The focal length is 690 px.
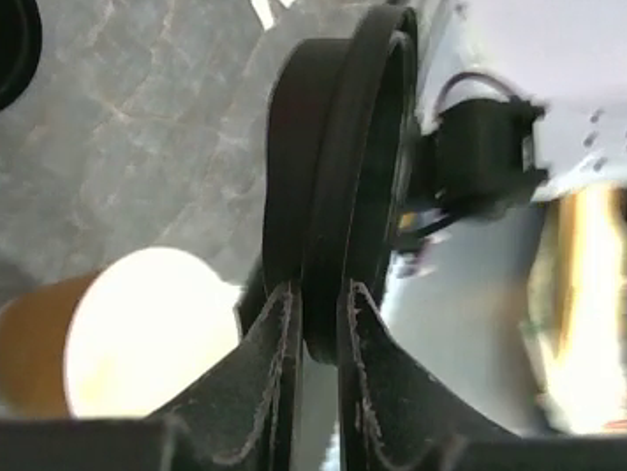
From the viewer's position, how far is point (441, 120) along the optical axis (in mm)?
509

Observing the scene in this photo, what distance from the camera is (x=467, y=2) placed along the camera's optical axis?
77.7 centimetres

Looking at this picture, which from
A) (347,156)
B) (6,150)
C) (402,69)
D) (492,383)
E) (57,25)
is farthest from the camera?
(492,383)

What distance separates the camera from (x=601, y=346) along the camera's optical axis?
0.91 meters

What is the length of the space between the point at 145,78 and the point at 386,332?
334 millimetres

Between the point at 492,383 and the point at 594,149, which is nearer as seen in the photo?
the point at 594,149

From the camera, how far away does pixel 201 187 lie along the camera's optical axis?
437 mm

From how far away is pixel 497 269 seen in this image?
0.79m

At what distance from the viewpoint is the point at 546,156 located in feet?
1.57

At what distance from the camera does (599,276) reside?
3.041ft

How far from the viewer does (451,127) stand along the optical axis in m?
0.50

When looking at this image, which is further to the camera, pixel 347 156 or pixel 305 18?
pixel 305 18

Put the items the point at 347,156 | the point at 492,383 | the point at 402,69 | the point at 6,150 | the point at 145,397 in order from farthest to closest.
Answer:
the point at 492,383 > the point at 6,150 > the point at 145,397 > the point at 402,69 > the point at 347,156

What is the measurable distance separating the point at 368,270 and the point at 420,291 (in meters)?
0.46

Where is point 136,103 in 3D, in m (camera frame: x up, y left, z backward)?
(0.077, 0.103, -0.401)

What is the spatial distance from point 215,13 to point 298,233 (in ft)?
1.18

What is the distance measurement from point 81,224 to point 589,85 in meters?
0.66

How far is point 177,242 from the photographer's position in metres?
0.42

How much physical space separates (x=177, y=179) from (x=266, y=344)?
1.071 feet

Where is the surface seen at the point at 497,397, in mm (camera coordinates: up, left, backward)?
(-178, -203, -760)

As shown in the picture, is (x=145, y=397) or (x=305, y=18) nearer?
(x=145, y=397)

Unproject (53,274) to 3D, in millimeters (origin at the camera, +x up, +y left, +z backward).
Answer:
(-19, 131, -351)

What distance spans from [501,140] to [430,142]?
0.06 metres
